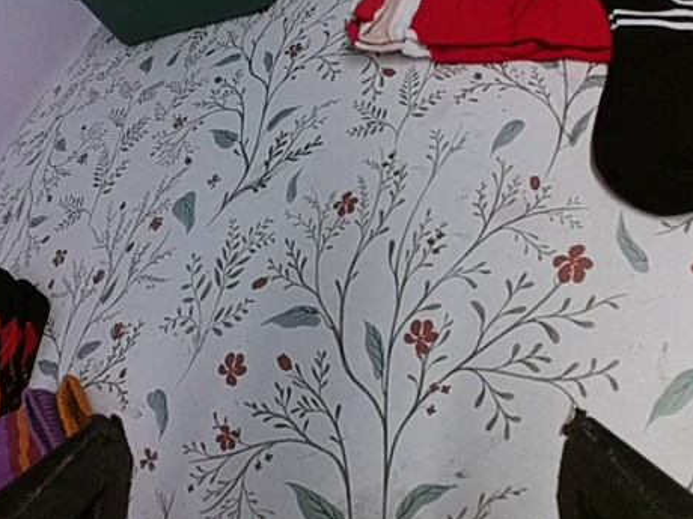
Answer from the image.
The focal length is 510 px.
<question>Should the TCP slide left or right to align with the sock @ (x=674, y=145)?</question>
<answer>Right</answer>
<question>Would the tool's pointing direction hit within 40 mm of the floral cloth @ (x=342, y=276)? Answer yes or no.</question>
<answer>No</answer>
<question>What advance is still needed to bring the fingertips level with the floral cloth @ (x=342, y=276)?</question>
<answer>146 mm</answer>
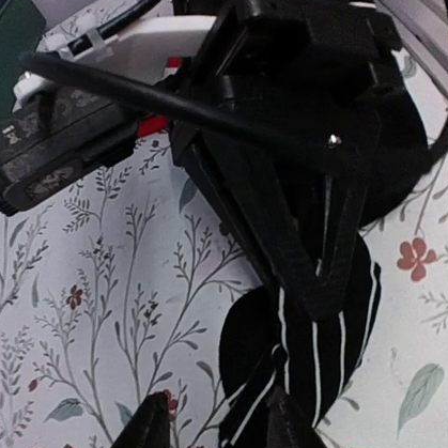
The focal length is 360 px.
<question>Should the TCP slide left or right to align with the floral cloth @ (x=31, y=326)?</question>
<answer>Left</answer>
<question>What advance is still needed to bring the fingertips level with the floral cloth @ (x=31, y=326)?</question>
<answer>97 mm</answer>
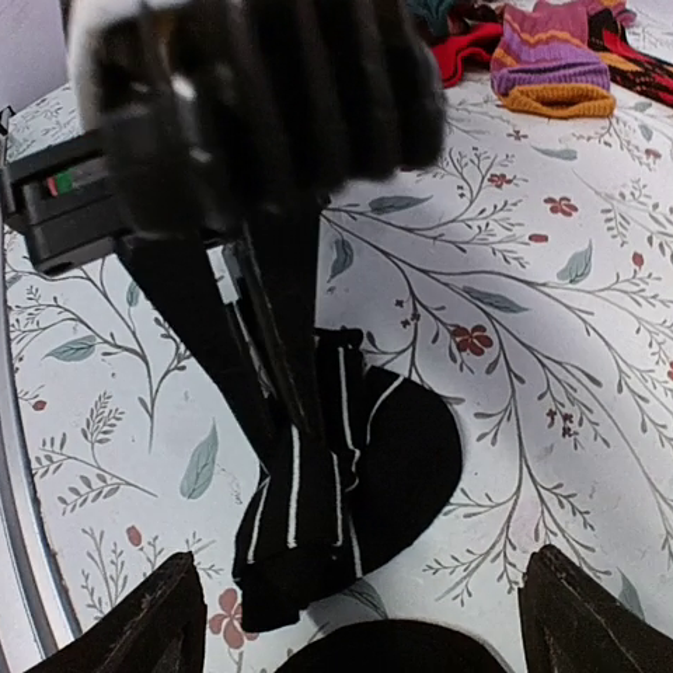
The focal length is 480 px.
<question>Should the TCP slide left or right to align with the floral cloth @ (x=586, y=279)?</question>
<answer>Right</answer>
<question>What advance is still needed to bring the fingertips level with the floral cloth @ (x=586, y=279)?</question>
<answer>119 mm</answer>
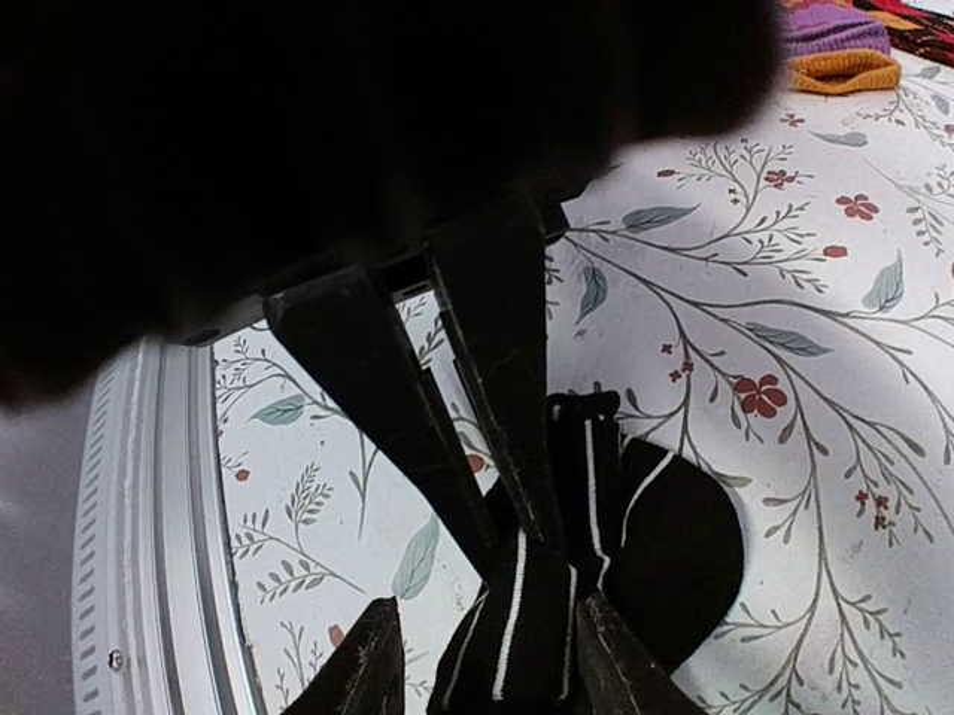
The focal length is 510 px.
<question>Should the TCP slide left or right to align with the floral cloth @ (x=753, y=282)?</question>
<answer>Right</answer>
<question>What advance is still needed to bring the fingertips level with the floral cloth @ (x=753, y=282)?</question>
<answer>87 mm</answer>
